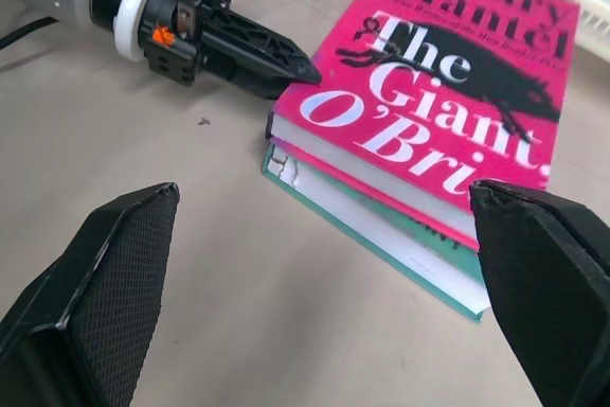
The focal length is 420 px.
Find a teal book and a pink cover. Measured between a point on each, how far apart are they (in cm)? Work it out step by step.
Teal book: at (440, 264), depth ≈ 24.6 cm
Pink cover: at (444, 65), depth ≈ 27.8 cm
Gap in the image plane ≈ 12.6 cm
Depth gap = 27.8 - 24.6 = 3.2 cm
Distance = sqrt(gap in the image plane^2 + depth gap^2) = sqrt(12.6^2 + 3.2^2) = 13.0 cm
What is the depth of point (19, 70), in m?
0.278
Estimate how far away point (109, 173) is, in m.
0.249
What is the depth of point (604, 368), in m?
0.057
